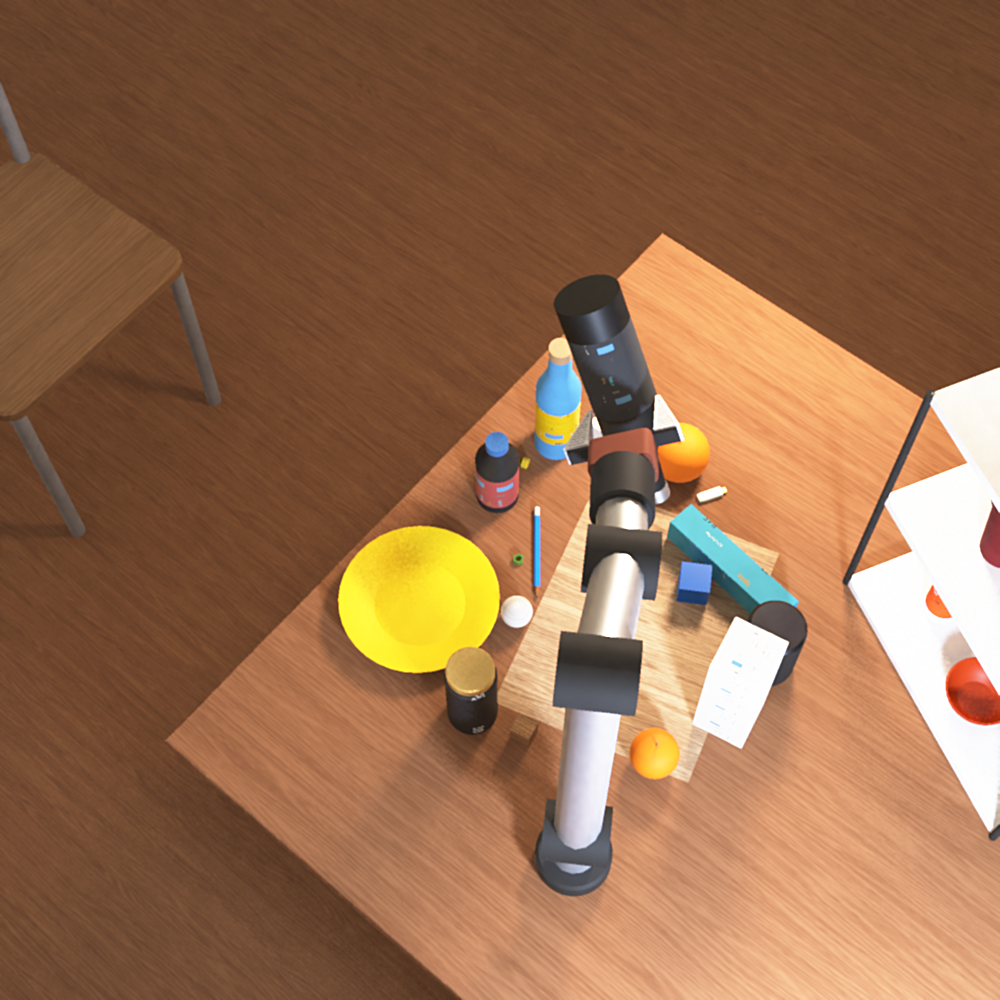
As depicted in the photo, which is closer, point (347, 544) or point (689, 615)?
point (689, 615)

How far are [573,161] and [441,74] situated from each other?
394mm

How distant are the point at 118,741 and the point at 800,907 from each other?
1409mm

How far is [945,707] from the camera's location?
6.380 feet

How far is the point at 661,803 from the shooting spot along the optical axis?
6.238 feet

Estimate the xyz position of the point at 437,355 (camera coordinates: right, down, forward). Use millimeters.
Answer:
(-129, -297, 3176)

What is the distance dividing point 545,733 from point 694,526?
0.339 metres

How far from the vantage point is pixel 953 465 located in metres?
2.127

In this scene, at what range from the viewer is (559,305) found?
66.65 inches

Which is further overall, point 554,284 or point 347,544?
point 554,284

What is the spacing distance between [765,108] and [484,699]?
2.088 metres

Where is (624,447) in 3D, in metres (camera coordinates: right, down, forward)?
(0.136, -0.057, 1.680)

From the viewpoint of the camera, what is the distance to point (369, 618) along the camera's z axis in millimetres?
2013

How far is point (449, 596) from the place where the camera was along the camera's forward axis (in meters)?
2.031

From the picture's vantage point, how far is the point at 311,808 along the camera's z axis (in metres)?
1.900

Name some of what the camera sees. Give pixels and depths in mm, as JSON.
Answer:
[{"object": "block", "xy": [524, 730], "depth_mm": 1913}, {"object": "box", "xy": [739, 681], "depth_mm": 1774}]

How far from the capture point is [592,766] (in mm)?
1544

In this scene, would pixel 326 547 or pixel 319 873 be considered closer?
pixel 319 873
